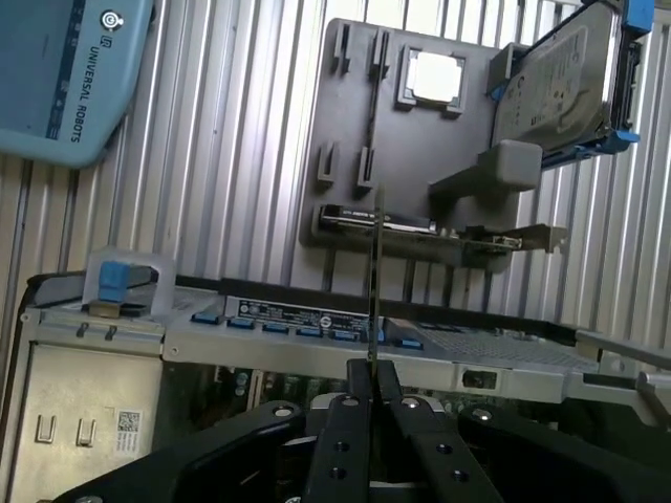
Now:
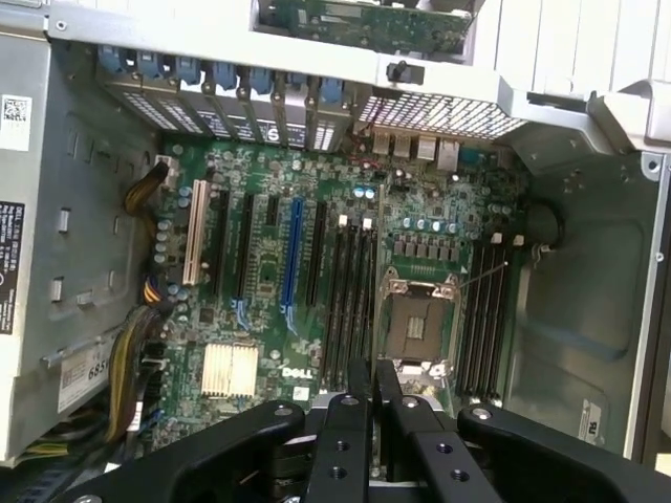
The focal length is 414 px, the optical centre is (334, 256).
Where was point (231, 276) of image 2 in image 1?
hidden
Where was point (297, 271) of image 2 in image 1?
hidden
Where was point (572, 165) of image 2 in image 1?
hidden
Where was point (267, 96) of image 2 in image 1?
hidden
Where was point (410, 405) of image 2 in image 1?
on the gripper
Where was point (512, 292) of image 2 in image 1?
hidden
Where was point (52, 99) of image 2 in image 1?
[159, 403]
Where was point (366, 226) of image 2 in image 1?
hidden
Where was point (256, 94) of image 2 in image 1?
hidden
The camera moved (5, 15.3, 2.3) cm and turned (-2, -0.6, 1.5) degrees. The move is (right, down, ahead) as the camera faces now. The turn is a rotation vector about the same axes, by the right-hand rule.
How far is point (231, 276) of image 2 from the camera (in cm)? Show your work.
In image 1: hidden, so can't triangulate
Depth by eye ≈ 35.4 cm
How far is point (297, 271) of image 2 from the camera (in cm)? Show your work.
In image 1: hidden, so can't triangulate
Depth by eye ≈ 35.9 cm
